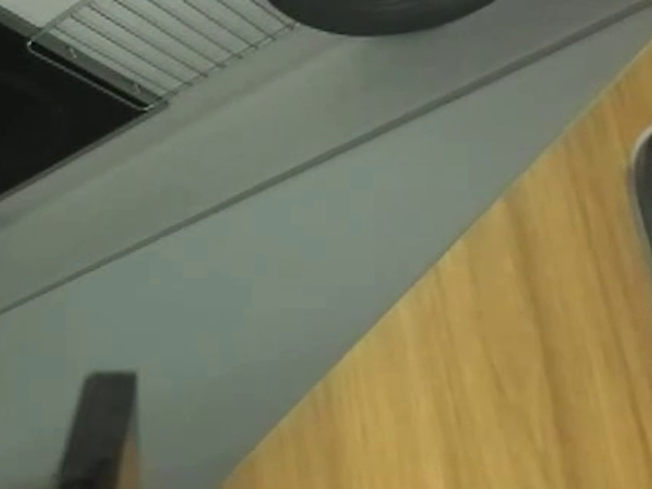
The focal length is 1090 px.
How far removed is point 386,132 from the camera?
100.9 cm

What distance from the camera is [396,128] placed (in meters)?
1.004

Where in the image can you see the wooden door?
[446,452]

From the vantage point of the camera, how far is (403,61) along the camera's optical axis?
3.333 feet

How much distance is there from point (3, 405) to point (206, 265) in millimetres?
315

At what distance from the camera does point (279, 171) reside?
106.6 cm

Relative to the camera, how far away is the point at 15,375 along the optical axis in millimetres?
1202

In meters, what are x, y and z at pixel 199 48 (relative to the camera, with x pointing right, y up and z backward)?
(-0.121, 0.185, -1.024)

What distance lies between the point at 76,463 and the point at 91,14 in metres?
0.881

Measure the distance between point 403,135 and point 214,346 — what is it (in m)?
0.272

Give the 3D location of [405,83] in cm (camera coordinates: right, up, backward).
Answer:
(7.0, 14.7, -101.0)

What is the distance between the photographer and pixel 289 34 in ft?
3.366

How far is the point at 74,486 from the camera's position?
0.123 meters

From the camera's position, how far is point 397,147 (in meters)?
0.999
